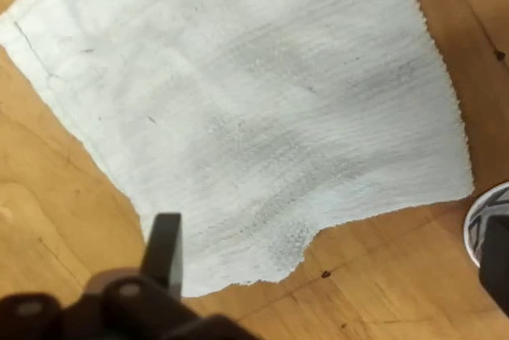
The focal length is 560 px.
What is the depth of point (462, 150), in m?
0.320
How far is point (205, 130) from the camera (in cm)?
33.8
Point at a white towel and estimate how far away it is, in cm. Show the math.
Pixel: (217, 43)
Endpoints: (89, 152), (417, 3)
Span in pixels = √((417 − 89)² + (152 − 3)²) = 360 px
Physical span ≈ 21.2 cm
Depth = focal length × physical span / span in pixels = 560 × 21.2 / 360 = 33.0 cm
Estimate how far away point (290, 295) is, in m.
0.381
